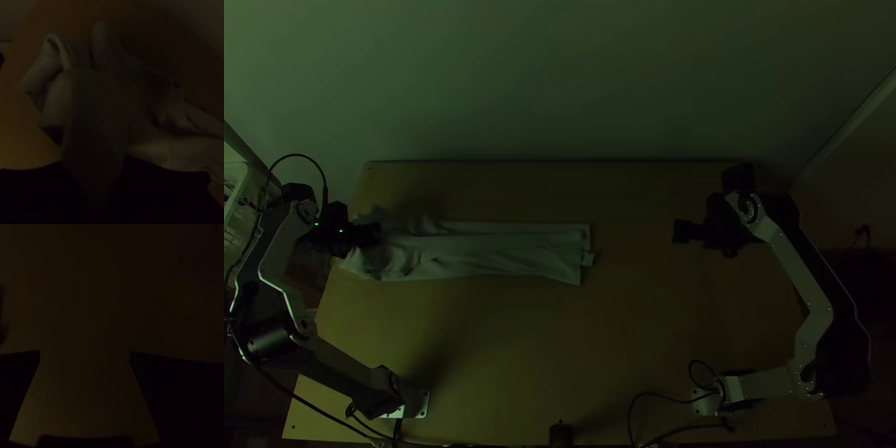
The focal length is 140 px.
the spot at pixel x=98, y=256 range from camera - 221 mm.
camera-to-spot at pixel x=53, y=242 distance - 220 mm.
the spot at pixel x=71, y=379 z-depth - 240 mm.
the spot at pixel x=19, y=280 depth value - 227 mm.
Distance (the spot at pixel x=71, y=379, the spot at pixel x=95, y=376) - 44 mm.
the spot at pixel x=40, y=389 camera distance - 245 mm.
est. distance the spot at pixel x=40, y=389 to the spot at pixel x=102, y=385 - 123 mm.
